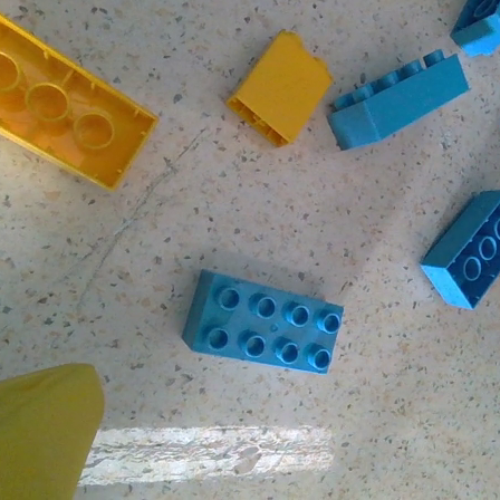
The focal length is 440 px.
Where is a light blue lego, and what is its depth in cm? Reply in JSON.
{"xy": [265, 324], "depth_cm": 18.2}
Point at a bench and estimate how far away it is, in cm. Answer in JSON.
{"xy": [119, 243], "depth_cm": 17.2}
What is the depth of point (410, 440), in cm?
24.4
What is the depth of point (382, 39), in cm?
22.7
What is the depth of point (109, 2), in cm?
16.8
